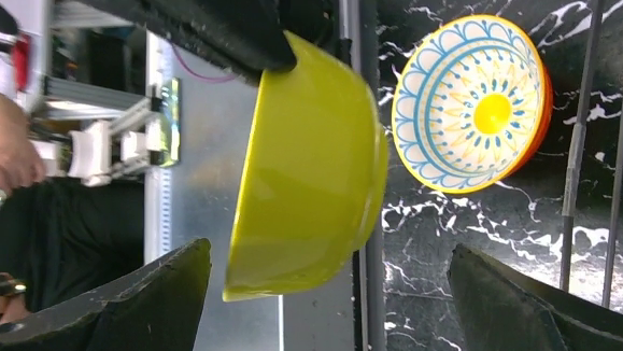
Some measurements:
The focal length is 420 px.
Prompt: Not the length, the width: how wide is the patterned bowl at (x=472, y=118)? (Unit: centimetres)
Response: 12.0 cm.

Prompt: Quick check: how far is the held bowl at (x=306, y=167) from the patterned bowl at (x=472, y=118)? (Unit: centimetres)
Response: 24.2 cm.

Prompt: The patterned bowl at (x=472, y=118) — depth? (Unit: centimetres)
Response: 33.3 cm.

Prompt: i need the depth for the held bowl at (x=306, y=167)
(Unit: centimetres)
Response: 13.0 cm.

